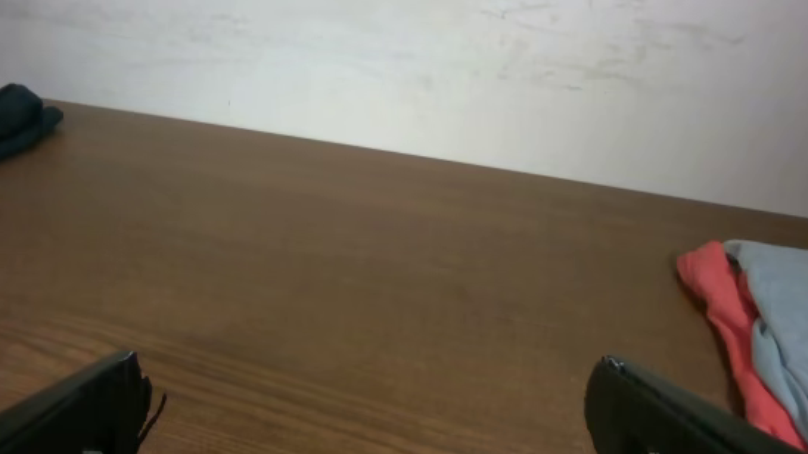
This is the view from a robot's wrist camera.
fingertip approach offset of the grey-blue garment at (793, 276) (centimetres): 25.1
the red garment at (705, 270) side relative to gripper (left/right): right
fingers to the red garment at (705, 270) forward along the gripper's axis (centimetres): 26.9
lateral correction for the grey-blue garment at (793, 276): right
